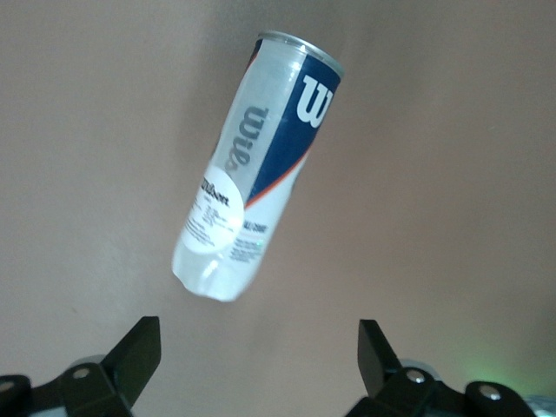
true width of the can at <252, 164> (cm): 6.9
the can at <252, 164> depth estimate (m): 0.254
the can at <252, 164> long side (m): 0.212
